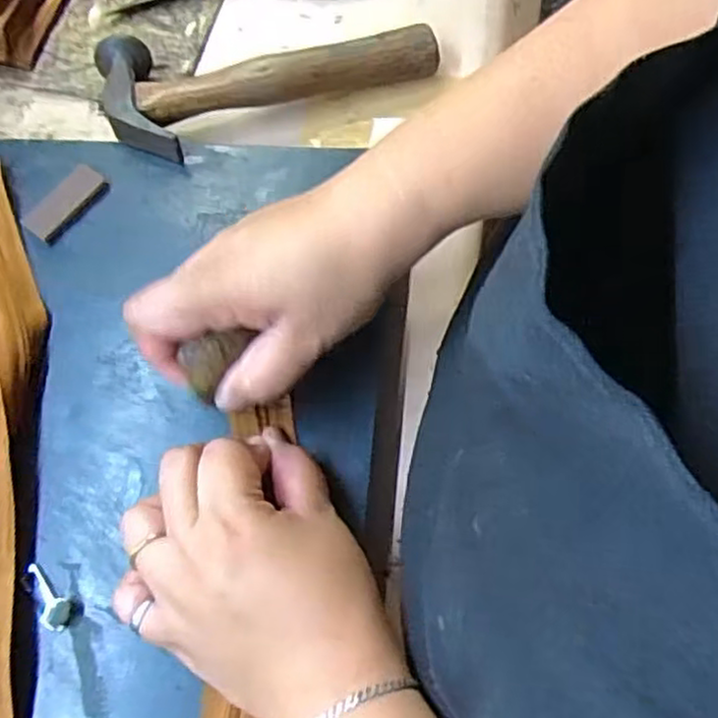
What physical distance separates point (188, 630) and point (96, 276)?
200mm

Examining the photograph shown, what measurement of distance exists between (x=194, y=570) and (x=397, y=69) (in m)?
0.310

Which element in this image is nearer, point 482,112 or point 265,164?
point 482,112

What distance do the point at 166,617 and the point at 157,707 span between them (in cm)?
5.3

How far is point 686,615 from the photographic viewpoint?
134 mm

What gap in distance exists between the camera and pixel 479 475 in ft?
0.669

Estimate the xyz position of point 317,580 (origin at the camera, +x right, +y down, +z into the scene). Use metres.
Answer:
(-0.017, 0.088, 0.285)

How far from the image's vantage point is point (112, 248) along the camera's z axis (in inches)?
15.73

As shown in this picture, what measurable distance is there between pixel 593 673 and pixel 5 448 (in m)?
0.299

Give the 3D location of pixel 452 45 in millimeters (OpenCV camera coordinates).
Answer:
(61, -202, 461)

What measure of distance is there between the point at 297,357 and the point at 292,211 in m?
0.064

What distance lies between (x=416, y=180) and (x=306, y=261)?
0.190ft

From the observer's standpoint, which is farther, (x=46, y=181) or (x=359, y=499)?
(x=46, y=181)

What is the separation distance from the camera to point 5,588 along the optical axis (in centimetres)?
33.7

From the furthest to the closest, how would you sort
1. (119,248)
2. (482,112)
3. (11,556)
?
(119,248) > (11,556) > (482,112)

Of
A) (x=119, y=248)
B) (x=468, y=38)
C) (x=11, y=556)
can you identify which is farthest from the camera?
(x=468, y=38)

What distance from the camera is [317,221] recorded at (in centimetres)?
30.8

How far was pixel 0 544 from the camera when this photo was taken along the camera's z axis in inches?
13.36

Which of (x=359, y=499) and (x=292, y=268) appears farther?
(x=359, y=499)

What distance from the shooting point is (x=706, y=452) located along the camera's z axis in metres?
0.145

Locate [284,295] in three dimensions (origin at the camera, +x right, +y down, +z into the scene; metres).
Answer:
(-0.032, -0.027, 0.305)

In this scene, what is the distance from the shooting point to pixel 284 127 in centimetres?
44.8

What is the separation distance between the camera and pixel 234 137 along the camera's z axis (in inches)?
17.76
